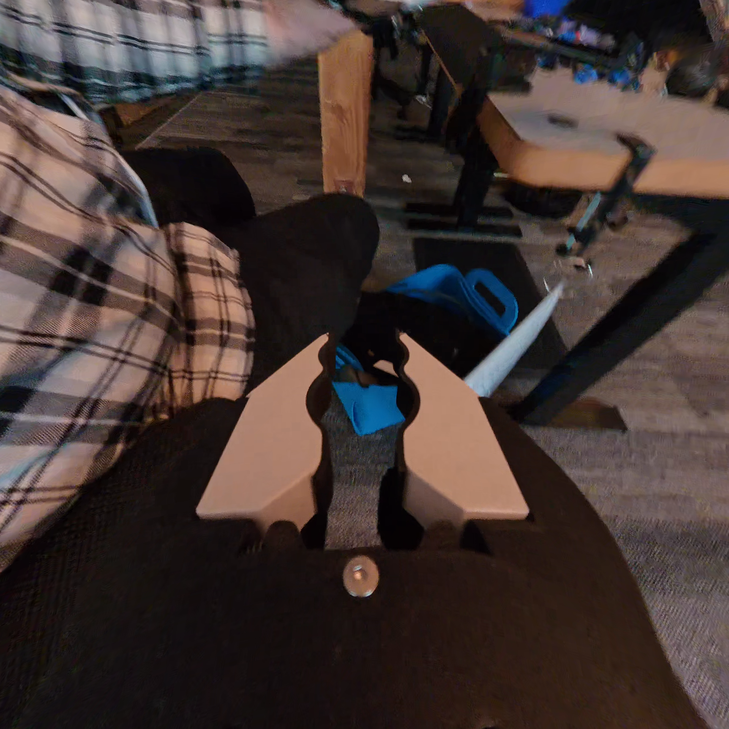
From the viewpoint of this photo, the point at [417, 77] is 3005 mm away.
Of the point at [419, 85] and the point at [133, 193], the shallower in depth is the point at [133, 193].
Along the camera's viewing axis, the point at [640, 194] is 314 mm out.
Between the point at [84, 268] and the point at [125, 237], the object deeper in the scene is the point at [125, 237].
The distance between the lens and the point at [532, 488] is 68 mm.
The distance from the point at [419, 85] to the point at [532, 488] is 3849 mm.
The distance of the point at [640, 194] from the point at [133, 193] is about 473 mm.
